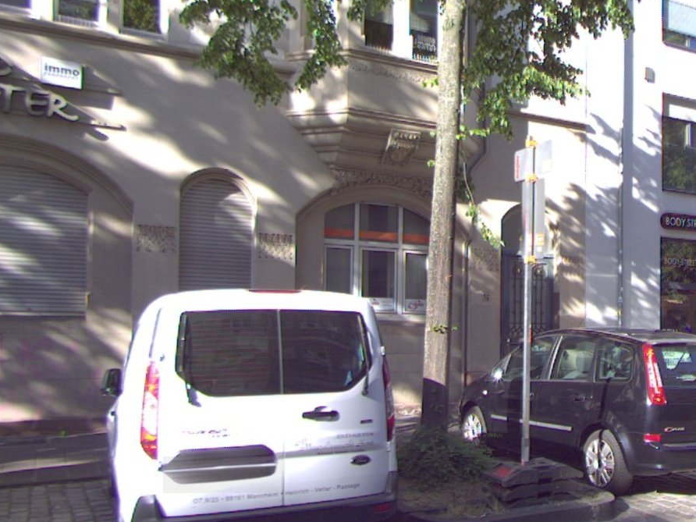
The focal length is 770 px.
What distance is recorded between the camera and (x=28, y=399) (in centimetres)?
1127

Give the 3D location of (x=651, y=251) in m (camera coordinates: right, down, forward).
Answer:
(6.18, -0.21, 14.95)

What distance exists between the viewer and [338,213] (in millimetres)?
13582

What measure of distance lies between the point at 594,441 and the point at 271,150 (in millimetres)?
7145

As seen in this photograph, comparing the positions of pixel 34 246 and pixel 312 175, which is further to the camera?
pixel 312 175

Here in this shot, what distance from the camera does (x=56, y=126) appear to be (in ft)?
37.5

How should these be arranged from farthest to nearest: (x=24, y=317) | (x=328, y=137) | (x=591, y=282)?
1. (x=591, y=282)
2. (x=328, y=137)
3. (x=24, y=317)

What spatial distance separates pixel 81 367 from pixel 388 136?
5526 mm

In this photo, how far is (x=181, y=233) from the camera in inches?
475

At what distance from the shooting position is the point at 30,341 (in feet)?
37.2

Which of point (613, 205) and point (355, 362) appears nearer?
point (355, 362)

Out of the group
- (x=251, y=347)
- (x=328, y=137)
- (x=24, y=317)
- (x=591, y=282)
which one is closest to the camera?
(x=251, y=347)

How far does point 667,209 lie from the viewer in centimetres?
1506

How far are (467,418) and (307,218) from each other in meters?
4.60

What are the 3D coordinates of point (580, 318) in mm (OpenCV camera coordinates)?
(4431, 1053, 14183)

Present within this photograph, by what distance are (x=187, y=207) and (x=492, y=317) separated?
5347 millimetres

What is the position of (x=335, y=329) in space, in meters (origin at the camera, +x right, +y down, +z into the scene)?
(-0.07, 0.47, 5.52)

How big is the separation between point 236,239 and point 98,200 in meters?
1.93

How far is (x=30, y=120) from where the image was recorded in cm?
1135

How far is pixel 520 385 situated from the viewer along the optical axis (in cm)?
629

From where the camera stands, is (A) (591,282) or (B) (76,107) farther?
(A) (591,282)

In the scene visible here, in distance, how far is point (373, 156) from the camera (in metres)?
12.7

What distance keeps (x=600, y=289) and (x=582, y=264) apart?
0.66m
